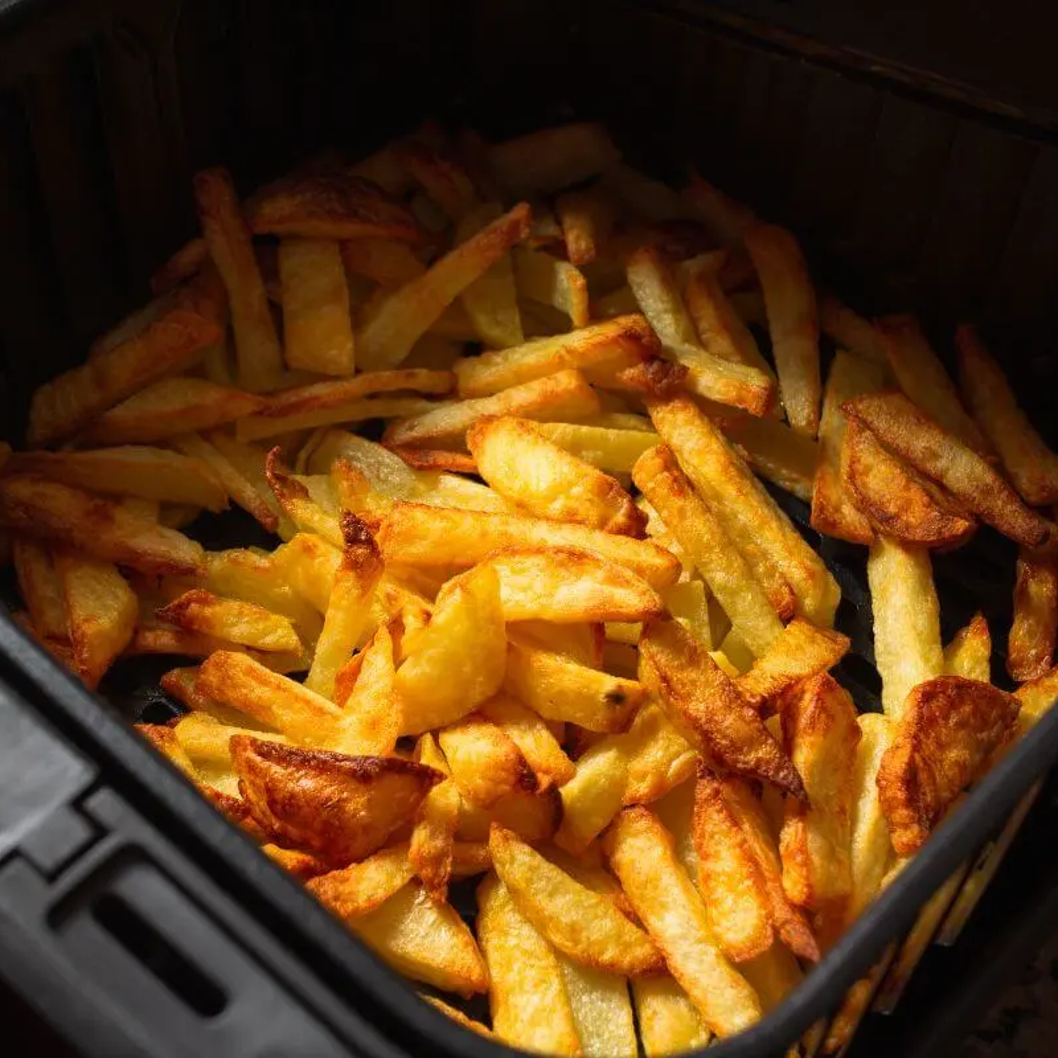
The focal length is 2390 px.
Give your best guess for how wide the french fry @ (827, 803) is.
approx. 14 mm
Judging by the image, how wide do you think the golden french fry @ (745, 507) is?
approx. 13 mm
